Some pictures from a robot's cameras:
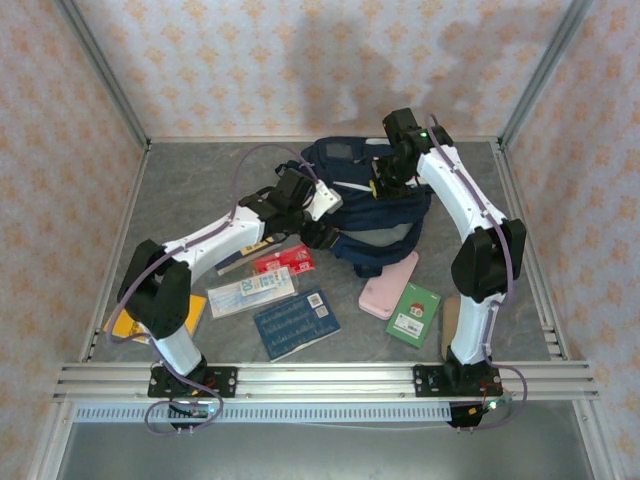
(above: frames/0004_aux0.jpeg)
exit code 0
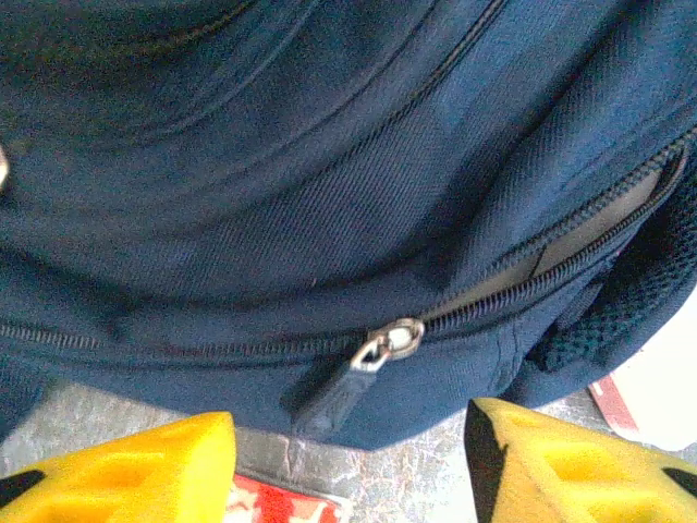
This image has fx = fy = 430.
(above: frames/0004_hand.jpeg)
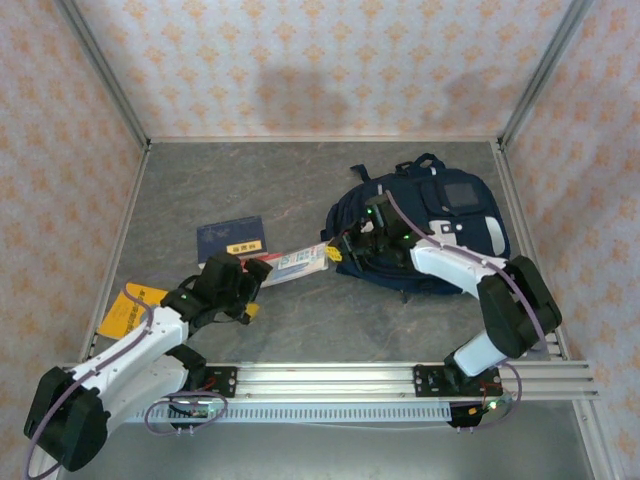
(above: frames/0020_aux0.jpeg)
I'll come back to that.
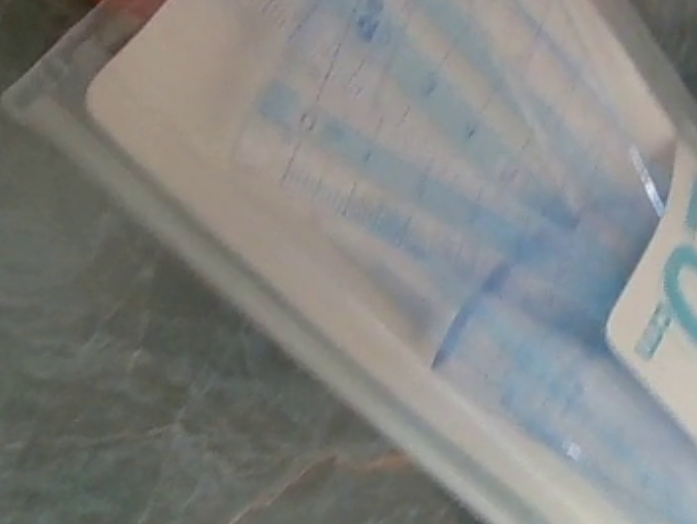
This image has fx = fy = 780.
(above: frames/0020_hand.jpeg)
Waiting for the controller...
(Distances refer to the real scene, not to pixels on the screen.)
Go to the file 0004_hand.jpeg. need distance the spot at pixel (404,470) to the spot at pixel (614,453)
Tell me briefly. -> The distance is about 6.4 in.
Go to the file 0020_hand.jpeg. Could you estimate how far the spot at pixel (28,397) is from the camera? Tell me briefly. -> I'd estimate 5.1 in.
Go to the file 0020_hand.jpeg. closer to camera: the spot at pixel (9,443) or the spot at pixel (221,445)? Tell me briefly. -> That's the spot at pixel (9,443).
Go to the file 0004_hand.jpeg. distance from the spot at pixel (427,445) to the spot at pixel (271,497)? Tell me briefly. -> I get 3.1 in.
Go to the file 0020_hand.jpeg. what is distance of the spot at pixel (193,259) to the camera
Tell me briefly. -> It's 5.5 in away.
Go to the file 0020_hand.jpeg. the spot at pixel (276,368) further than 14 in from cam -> No
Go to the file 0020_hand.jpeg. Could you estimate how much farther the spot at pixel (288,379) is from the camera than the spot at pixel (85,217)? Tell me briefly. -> Close to 2.1 in.
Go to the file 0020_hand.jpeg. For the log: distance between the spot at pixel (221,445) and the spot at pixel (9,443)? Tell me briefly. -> Somewhere around 2.0 in.
